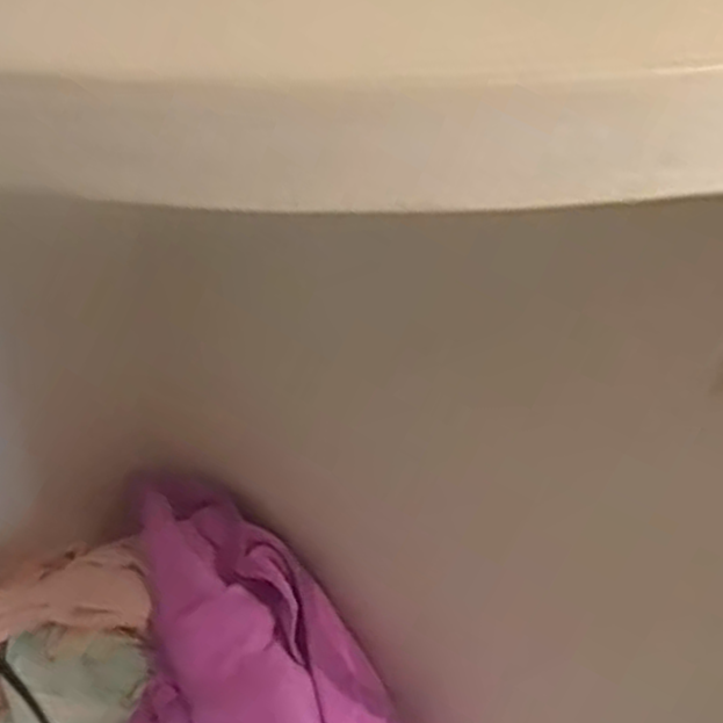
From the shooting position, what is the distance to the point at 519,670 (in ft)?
3.276

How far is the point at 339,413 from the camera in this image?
928 millimetres

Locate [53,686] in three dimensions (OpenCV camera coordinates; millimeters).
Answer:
(-247, 261, 685)

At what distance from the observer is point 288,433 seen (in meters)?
0.907

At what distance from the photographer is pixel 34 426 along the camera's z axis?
2.423 feet

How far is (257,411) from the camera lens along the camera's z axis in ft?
2.904

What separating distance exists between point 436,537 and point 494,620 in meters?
0.120

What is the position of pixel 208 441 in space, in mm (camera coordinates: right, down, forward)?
(-145, 78, 866)

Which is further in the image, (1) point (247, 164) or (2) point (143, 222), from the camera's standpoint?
(2) point (143, 222)

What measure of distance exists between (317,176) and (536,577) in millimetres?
930

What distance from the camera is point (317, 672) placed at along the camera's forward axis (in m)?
0.667

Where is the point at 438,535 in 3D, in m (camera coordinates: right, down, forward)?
(0.083, 0.190, 0.987)

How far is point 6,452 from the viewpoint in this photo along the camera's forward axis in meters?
0.725

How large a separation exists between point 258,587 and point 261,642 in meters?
0.052

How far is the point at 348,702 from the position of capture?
2.186 ft

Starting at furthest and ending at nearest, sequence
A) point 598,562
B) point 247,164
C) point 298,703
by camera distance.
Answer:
point 598,562 > point 298,703 > point 247,164

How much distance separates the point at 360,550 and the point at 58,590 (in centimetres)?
35.8

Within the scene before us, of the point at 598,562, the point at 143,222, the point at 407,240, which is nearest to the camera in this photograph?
the point at 143,222

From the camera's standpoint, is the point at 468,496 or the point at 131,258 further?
the point at 468,496

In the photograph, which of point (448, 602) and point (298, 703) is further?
point (448, 602)

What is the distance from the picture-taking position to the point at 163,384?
2.686ft

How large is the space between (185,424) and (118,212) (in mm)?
214

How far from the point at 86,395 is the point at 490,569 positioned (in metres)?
0.486
